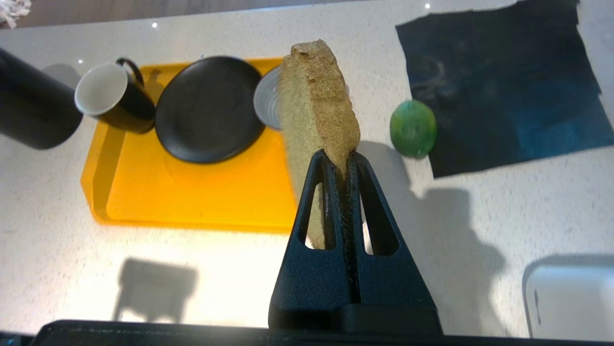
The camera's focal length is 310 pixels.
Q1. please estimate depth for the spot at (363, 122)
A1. Roughly 19.1 in.

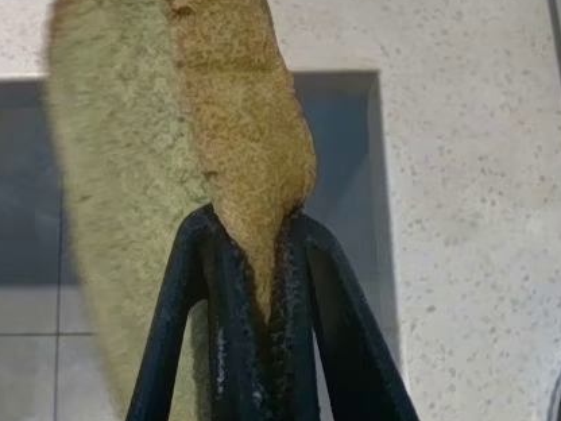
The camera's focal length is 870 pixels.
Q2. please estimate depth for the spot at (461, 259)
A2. Roughly 17.8 in.

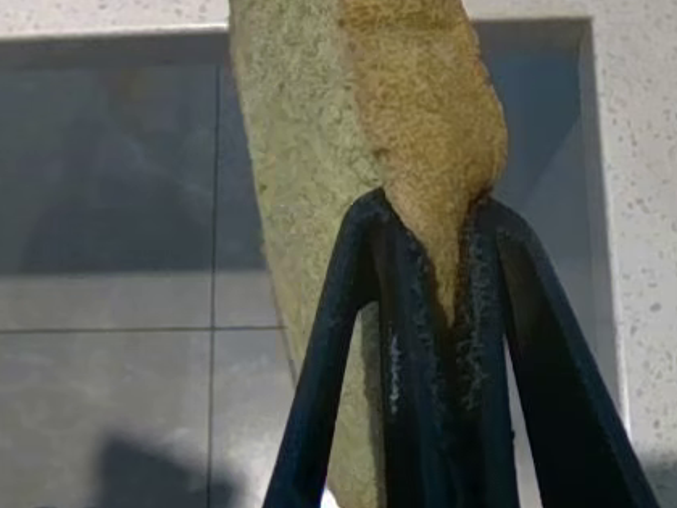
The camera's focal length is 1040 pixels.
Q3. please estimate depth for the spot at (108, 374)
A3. Roughly 50.2 in.

